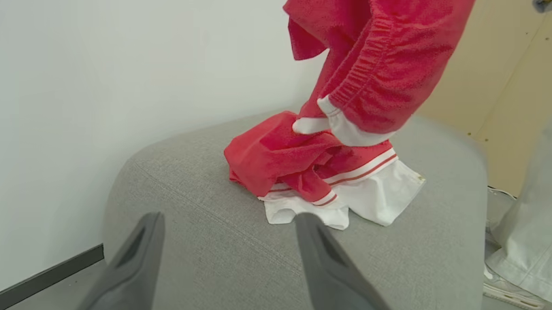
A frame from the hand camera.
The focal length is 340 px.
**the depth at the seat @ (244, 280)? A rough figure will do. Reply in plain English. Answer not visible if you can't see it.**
Relative to the camera, the seat @ (244, 280) sits at a depth of 0.39 m.

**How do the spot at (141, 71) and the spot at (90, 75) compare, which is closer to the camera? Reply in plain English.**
Depth-wise, of the spot at (141, 71) and the spot at (90, 75), the nearer is the spot at (90, 75).

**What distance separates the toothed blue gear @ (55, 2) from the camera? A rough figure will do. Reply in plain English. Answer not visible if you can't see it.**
not visible

